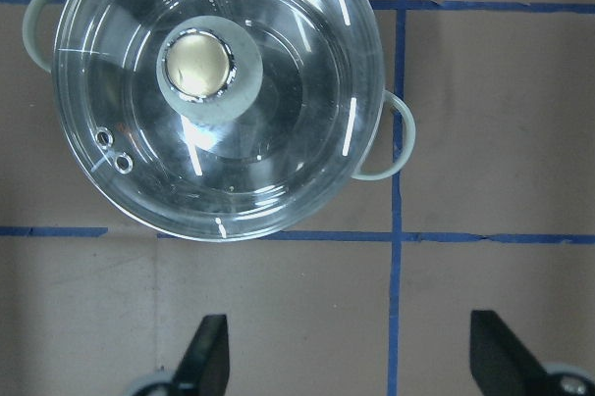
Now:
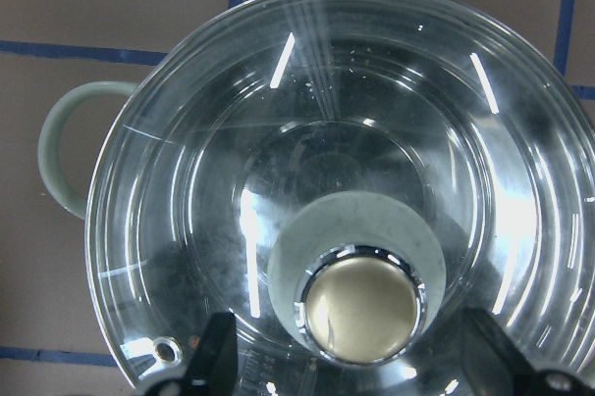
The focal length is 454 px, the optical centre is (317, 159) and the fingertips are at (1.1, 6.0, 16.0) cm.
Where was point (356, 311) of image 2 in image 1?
[193, 63]
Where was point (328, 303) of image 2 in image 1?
[179, 58]
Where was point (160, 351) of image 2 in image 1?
[100, 139]
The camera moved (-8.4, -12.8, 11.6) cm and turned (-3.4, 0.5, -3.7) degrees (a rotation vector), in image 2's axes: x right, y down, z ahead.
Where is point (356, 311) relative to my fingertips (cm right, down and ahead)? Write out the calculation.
Same point in image 1: (193, 63)
Lens distortion: small
Corrected for the turn = (193, 63) rotated by (3.4, -0.5, 3.7) degrees = (194, 26)
Disparity in y = 26 - 311 = -285 px
Pixels from centre = 26 - 159 = -133 px
Depth = (focal length × move down - pixels from centre × move ahead) / disparity = (454 × (-12.8) - (-133) × 11.6) / (-285) = (-5811.2 - (-1542.8)) / (-285) = -4268.4 / (-285) = 15.0 cm
Right of the camera = (x - centre x) × depth / focal length = (356 - 317) × 15.0 / 454 = 1.3 cm
Down from the camera = (y - centre y) × depth / focal length = (311 - 159) × 15.0 / 454 = 5.0 cm
From the fingertips = (right, down, depth) - fingertips = (1.3, 5.0, 15.0) - (1.1, 6.0, 16.0) = (0.2, -1.0, -1.0) cm
If I closed now, would that point be between the fingertips? maybe
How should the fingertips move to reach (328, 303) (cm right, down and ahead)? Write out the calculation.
Same point in image 1: (179, 58)
Lens distortion: small
Corrected for the turn = (179, 58) rotated by (3.4, -0.5, 3.7) degrees = (180, 20)
Disparity in y = 20 - 303 = -283 px
Pixels from centre = 20 - 159 = -139 px
Depth = (focal length × move down - pixels from centre × move ahead) / disparity = (454 × (-12.8) - (-139) × 11.6) / (-283) = (-5811.2 - (-1612.4)) / (-283) = -4198.8 / (-283) = 14.8 cm
Right of the camera = (x - centre x) × depth / focal length = (328 - 317) × 14.8 / 454 = 0.4 cm
Down from the camera = (y - centre y) × depth / focal length = (303 - 159) × 14.8 / 454 = 4.7 cm
From the fingertips = (right, down, depth) - fingertips = (0.4, 4.7, 14.8) - (1.1, 6.0, 16.0) = (-0.7, -1.3, -1.2) cm
If I closed now, would that point be between the fingertips? maybe
